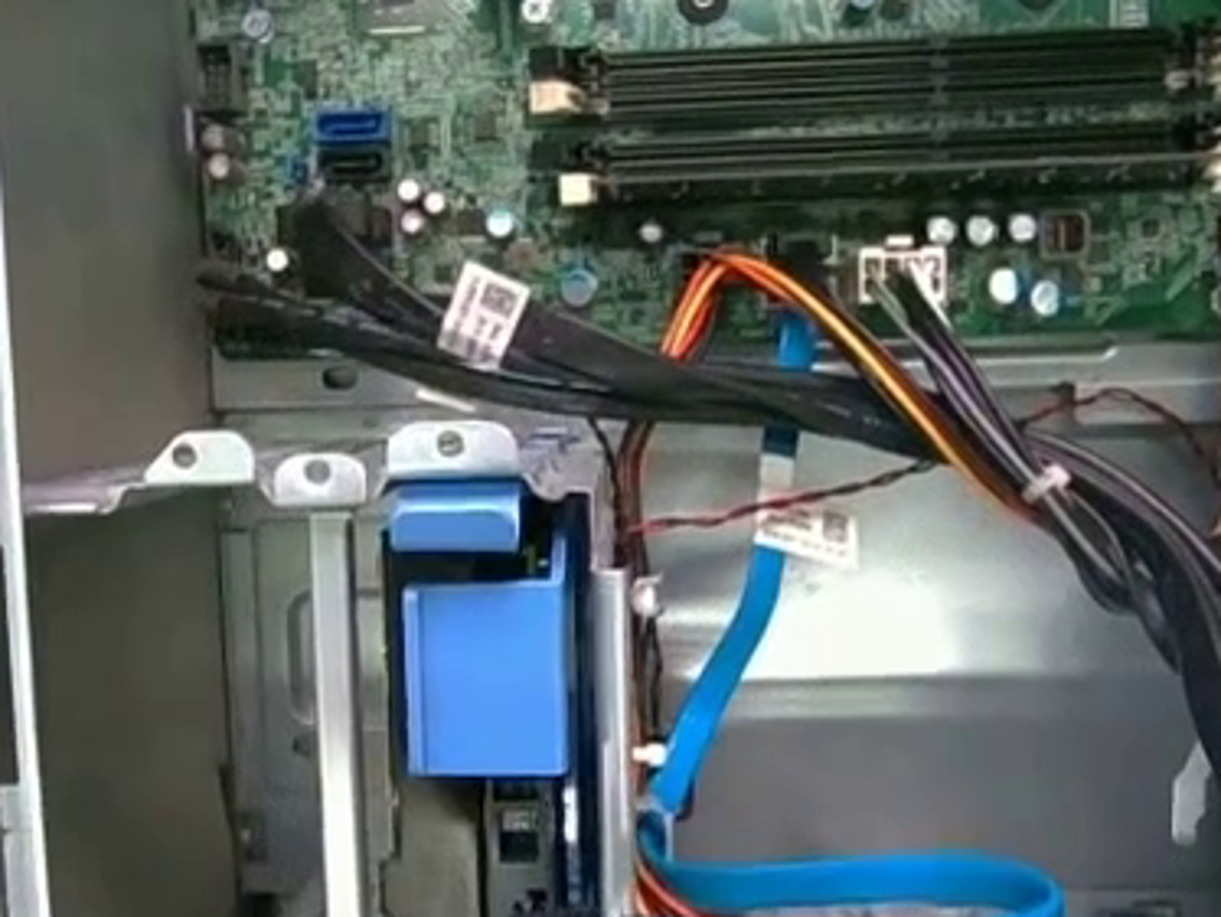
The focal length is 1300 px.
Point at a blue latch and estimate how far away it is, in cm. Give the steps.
Pixel: (488, 644)
Opposite edges: (481, 481), (481, 775)
Size in pixels = 775 - 481 = 294 px
Physical size: about 4.0 cm
Depth = focal length * physical size / size in pixels = 1300 * 4.0 / 294 = 17.7 cm
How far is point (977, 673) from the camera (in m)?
0.327
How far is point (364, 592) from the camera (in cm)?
18.2
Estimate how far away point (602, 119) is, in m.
0.299
